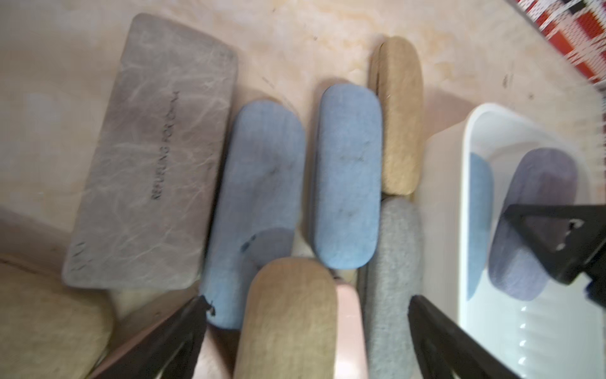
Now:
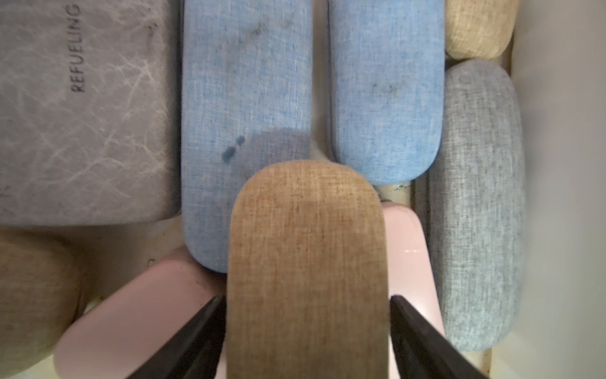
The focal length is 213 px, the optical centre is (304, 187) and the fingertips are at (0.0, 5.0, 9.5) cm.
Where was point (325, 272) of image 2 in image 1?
[304, 334]
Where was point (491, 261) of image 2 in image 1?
[399, 327]
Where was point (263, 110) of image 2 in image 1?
[269, 218]
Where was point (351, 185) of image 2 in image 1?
[322, 279]
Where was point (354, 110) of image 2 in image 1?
[328, 223]
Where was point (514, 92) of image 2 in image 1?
[418, 220]
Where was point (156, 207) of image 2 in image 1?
[189, 279]
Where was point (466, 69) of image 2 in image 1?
[393, 203]
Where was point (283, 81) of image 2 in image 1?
[283, 200]
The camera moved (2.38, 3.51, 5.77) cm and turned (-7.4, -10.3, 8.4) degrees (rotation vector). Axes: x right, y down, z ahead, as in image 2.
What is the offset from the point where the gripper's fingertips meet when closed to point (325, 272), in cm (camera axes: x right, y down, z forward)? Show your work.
In image 1: (304, 334)
Lens distortion: small, but non-square pixels can throw off triangulation
Estimated depth ≈ 6.8 cm
Right of the camera ≈ 0.7 cm
Down from the camera ≈ 2.5 cm
Offset = (right, down, depth) - fingertips = (0.7, 2.5, 6.8) - (0.0, 5.0, 9.5) = (0.7, -2.5, -2.7) cm
If I closed now, would that point be between the fingertips? no
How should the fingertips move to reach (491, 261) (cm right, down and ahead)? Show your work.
In image 1: (399, 327)
Lens distortion: small
Without the rotation = (399, 327) rotated by (7.4, 10.3, -8.4) degrees = (459, 285)
Parallax in x = 459 - 491 = -32 px
Pixels from centre = 459 - 304 = 155 px
Depth = (focal length * move right - pixels from centre * move ahead) / parallax = (213 * 2.38 - 155 * 5.77) / (-32) = (506.94 - 894.35) / (-32) = -387.41 / (-32) = 12.1 cm
Right of the camera ≈ 10.7 cm
Down from the camera ≈ 4.0 cm
Offset = (right, down, depth) - fingertips = (10.7, 4.0, 12.1) - (0.0, 5.0, 9.5) = (10.7, -1.0, 2.6) cm
If I closed now, would that point be between the fingertips? no
